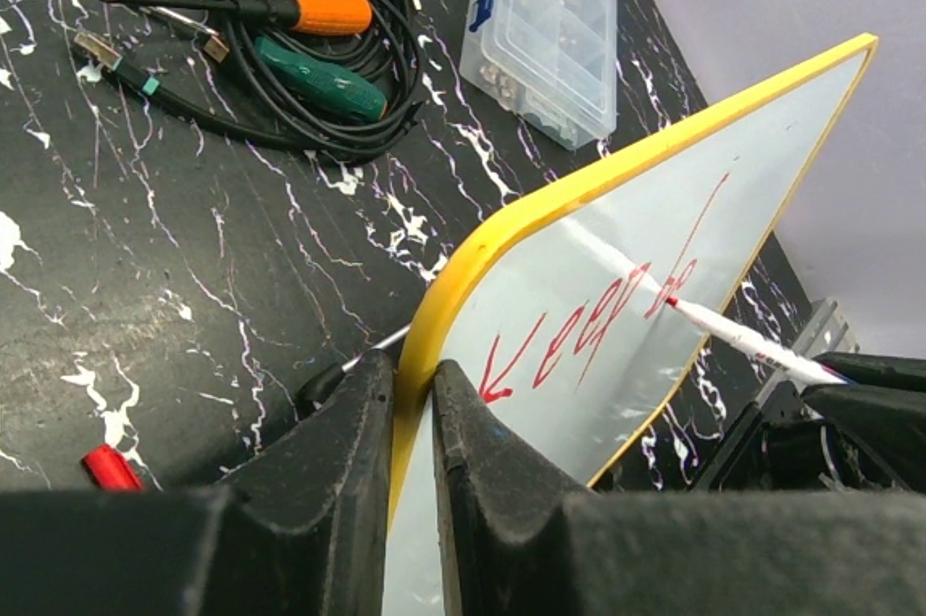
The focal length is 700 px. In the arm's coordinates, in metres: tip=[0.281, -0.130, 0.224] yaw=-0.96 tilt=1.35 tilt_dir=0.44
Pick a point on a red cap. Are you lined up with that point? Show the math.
Red cap: at (104, 462)
Spot straight below the gripper: (410, 365)
Error right in the picture: about -0.009 m
Error up in the picture: about 0.004 m
Picture right, in the arm's axes = (cos(yaw), sin(yaw)) = (cos(-0.96), sin(-0.96)) = (0.574, -0.819)
Picture up, in the arm's axes = (-sin(yaw), cos(yaw)) = (0.819, 0.574)
Move = error right * picture right + error up * picture up = -0.009 * (0.574, -0.819) + 0.004 * (0.819, 0.574) = (-0.002, 0.010) m
Target = tip + move = (0.281, -0.130) + (-0.002, 0.010) = (0.279, -0.120) m
Distance to move = sqrt((-0.002)^2 + 0.010^2) = 0.010 m
Lined up (within 0.02 m)? 0.010 < 0.02, so yes
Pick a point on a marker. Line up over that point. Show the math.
Marker: at (739, 336)
Spot straight below the gripper: (410, 365)
Error right in the picture: about 0.195 m
Error up in the picture: about 0.055 m
Picture right, in the arm's axes = (cos(yaw), sin(yaw)) = (cos(-0.96), sin(-0.96)) = (0.574, -0.819)
Picture up, in the arm's axes = (-sin(yaw), cos(yaw)) = (0.819, 0.574)
Move = error right * picture right + error up * picture up = 0.195 * (0.574, -0.819) + 0.055 * (0.819, 0.574) = (0.157, -0.128) m
Target = tip + move = (0.281, -0.130) + (0.157, -0.128) = (0.438, -0.258) m
Distance to move = sqrt(0.157^2 + (-0.128)^2) = 0.203 m
Lined up already (within 0.02 m)? 0.203 >= 0.02, so no
